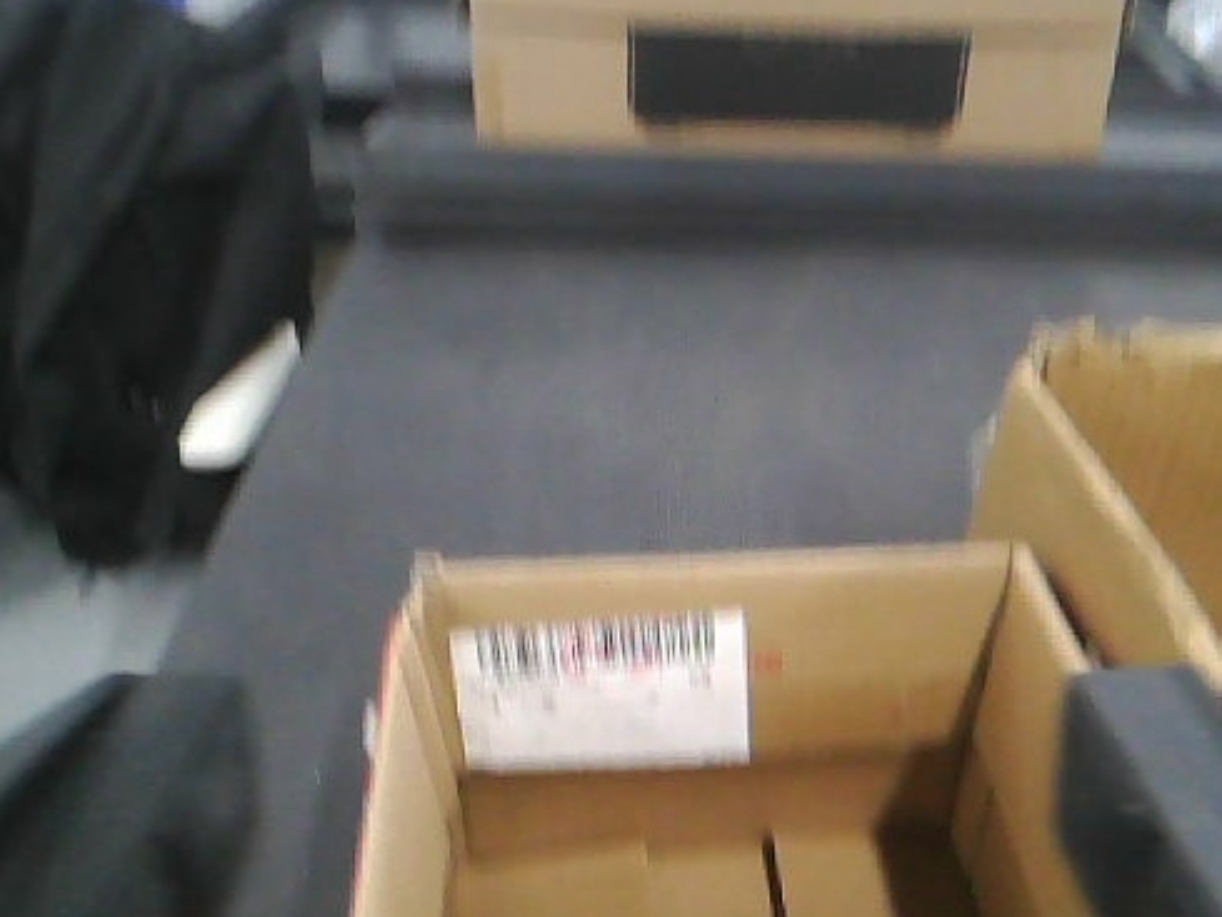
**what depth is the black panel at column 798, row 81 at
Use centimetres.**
approx. 88 centimetres

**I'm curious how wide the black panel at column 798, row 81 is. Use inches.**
approx. 2 inches

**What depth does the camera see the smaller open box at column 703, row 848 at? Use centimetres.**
approx. 48 centimetres

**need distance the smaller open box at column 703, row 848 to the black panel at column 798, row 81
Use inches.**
approx. 22 inches

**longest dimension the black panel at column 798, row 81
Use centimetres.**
approx. 24 centimetres

